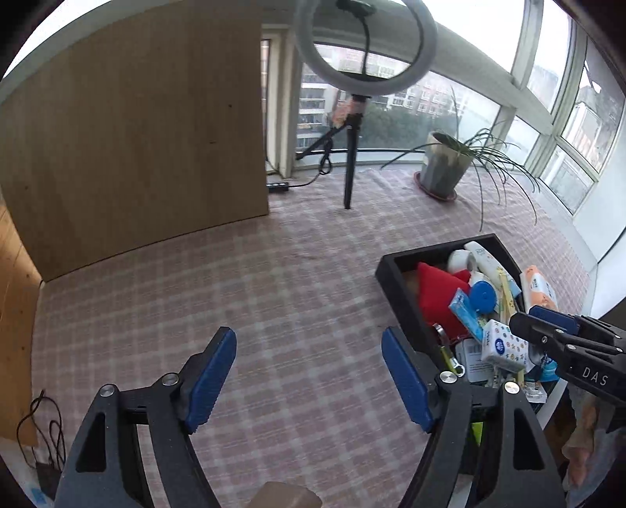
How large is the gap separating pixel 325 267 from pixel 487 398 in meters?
0.33

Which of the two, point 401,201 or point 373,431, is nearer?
point 373,431

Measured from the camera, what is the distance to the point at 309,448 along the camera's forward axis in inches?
8.64

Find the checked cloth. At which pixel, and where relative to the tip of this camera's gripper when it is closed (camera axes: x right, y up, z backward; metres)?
[274,297], offset (-0.050, -0.012, -0.209)

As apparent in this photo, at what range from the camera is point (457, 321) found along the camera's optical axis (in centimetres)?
29.3

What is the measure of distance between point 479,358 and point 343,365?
195mm

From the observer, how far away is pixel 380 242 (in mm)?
431

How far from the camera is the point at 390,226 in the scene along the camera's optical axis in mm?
464

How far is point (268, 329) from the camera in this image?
0.31 metres

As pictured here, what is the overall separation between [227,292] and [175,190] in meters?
0.19

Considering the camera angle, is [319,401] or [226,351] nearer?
[226,351]

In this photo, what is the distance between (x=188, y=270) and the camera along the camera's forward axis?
0.35 meters

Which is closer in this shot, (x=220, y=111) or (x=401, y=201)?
(x=220, y=111)

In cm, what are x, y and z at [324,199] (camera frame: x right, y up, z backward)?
(3.1, 13.9, -49.3)

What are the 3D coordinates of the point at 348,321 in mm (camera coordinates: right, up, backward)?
(54, -78, -328)

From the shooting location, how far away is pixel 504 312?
276 millimetres

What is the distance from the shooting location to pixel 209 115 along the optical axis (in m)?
0.28

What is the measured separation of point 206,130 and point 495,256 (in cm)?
61.8
